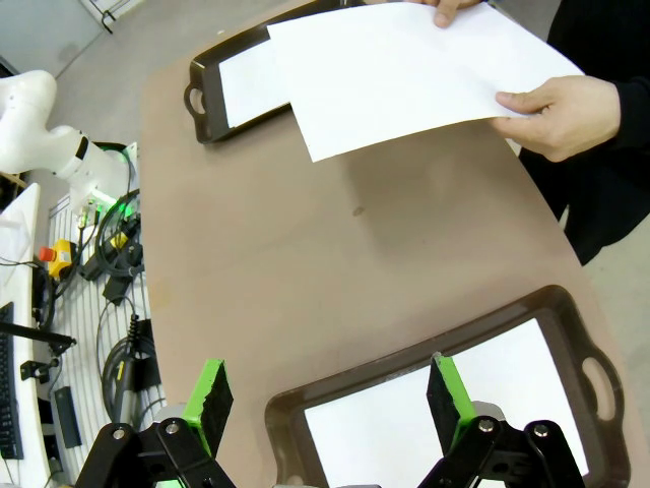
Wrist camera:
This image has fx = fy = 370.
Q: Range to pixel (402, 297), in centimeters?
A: around 39.2 cm
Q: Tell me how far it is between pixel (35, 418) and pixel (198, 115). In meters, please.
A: around 0.709 m
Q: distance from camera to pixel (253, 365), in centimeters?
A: around 42.7 cm
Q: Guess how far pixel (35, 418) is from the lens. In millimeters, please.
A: around 566 mm
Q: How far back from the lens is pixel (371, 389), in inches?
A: around 14.9 in
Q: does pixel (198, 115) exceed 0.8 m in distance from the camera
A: no
